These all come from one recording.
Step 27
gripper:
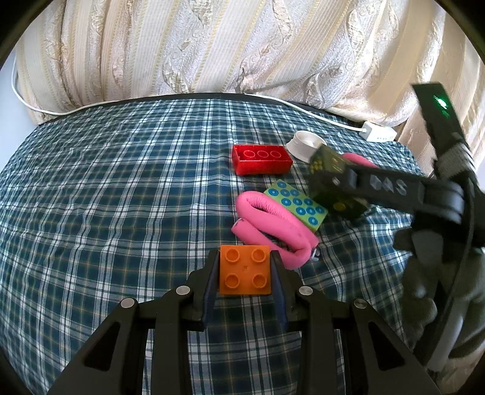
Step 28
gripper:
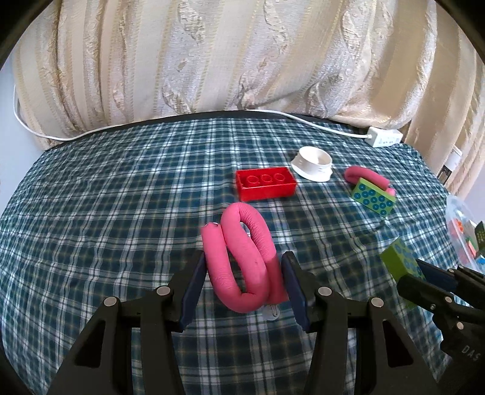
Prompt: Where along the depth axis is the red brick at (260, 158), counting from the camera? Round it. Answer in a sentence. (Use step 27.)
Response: Measured from the camera, the red brick at (260, 158) is 20 centimeters away.

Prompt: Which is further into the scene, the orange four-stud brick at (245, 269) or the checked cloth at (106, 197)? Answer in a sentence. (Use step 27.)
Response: Comparing how far the orange four-stud brick at (245, 269) and the checked cloth at (106, 197) are from the camera, the farther is the checked cloth.

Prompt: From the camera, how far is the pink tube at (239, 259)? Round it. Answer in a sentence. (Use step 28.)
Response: The pink tube at (239, 259) sits 11 centimeters from the camera.

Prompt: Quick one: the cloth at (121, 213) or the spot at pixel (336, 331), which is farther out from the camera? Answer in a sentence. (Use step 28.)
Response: In terms of distance to the camera, between the spot at pixel (336, 331) and the cloth at (121, 213) the larger belongs to the cloth at (121, 213).

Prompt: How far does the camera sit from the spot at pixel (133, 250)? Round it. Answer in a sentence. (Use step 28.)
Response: The spot at pixel (133, 250) lies at roughly 16 centimeters from the camera.

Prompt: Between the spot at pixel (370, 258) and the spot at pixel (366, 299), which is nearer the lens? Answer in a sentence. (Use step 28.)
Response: Between the spot at pixel (370, 258) and the spot at pixel (366, 299), the nearer to the camera turns out to be the spot at pixel (366, 299).

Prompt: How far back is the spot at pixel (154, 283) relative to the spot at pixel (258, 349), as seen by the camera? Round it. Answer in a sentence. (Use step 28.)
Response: The difference in camera distance, the spot at pixel (154, 283) minus the spot at pixel (258, 349), is 3 centimeters.

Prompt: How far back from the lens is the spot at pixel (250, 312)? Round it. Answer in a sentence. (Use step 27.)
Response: Judging by eye, the spot at pixel (250, 312) is 12 centimeters from the camera.

